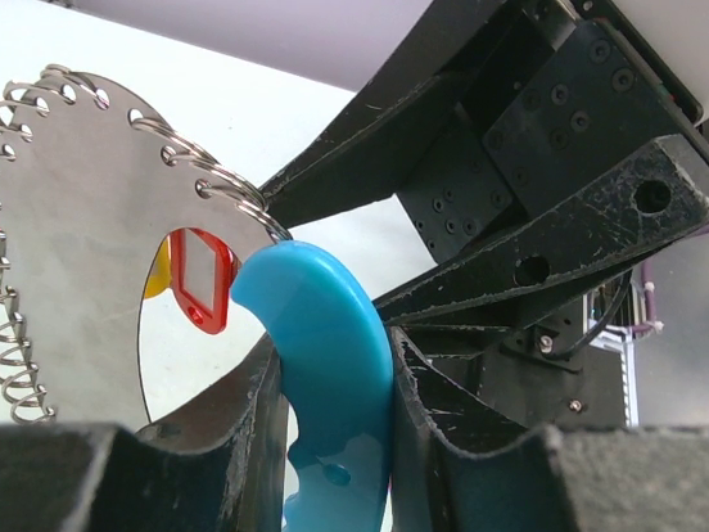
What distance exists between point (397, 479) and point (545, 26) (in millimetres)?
128

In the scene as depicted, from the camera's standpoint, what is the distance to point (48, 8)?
70.3 centimetres

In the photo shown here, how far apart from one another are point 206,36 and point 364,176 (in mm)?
690

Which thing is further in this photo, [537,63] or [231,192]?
[537,63]

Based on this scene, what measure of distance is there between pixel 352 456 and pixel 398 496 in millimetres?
20

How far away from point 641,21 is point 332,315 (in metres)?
0.113

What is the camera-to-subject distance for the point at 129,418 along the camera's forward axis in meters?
0.160

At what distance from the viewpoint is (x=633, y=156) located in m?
0.119

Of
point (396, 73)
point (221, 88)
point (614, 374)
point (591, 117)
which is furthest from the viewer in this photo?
point (221, 88)

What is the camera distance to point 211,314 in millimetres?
153

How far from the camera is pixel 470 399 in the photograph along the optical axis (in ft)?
0.305

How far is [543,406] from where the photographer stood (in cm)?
39.2

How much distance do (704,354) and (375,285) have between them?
30.6 cm

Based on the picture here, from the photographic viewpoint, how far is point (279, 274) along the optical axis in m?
0.109

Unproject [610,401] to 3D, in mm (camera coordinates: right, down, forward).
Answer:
(206, 109, 404)

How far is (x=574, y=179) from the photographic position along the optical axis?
0.143 meters

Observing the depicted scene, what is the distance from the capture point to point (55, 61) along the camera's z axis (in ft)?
2.039

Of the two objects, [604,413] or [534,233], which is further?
[604,413]

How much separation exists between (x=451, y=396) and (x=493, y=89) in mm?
112

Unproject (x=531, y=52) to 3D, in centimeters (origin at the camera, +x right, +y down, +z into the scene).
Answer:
(5.2, -6.3, 15.0)

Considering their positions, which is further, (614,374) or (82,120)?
(614,374)

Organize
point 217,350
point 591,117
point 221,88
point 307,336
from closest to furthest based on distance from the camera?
point 307,336 → point 591,117 → point 217,350 → point 221,88

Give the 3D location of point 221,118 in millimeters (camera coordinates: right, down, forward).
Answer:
(-157, -173, 591)
